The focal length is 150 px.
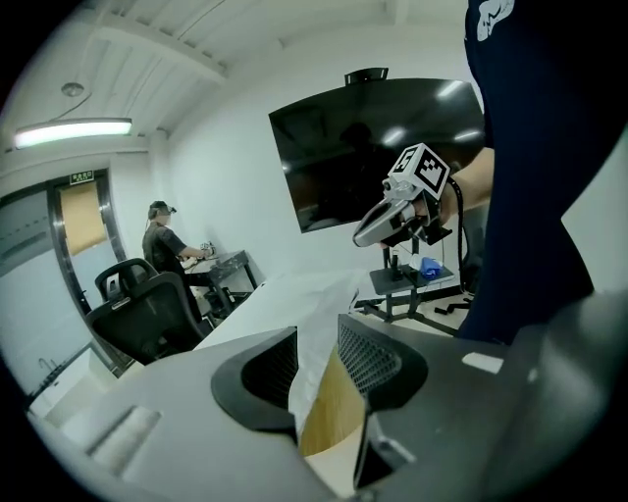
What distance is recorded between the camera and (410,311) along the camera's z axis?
3.409ft

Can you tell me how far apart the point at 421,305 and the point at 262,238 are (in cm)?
168.3

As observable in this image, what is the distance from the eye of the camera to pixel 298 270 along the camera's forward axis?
4.732 ft

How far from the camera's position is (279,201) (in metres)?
1.271

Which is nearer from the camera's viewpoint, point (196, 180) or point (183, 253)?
point (183, 253)

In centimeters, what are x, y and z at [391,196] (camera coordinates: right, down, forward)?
(13.7, -9.1, 24.7)

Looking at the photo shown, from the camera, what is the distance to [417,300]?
45.29 inches

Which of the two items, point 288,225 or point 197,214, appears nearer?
point 288,225

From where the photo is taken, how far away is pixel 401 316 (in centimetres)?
107.0

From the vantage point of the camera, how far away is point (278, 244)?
140.7 cm

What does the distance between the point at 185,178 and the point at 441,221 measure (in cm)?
240.4

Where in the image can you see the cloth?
[316, 319]

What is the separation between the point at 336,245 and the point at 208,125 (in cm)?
193.4

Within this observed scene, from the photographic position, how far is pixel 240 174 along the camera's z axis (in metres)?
1.270

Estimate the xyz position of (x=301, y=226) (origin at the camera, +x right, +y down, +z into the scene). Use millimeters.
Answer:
(-77, -107, 812)

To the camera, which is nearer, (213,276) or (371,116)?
(371,116)

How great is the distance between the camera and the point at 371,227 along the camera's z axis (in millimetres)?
219

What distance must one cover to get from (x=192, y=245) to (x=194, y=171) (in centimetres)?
101.0
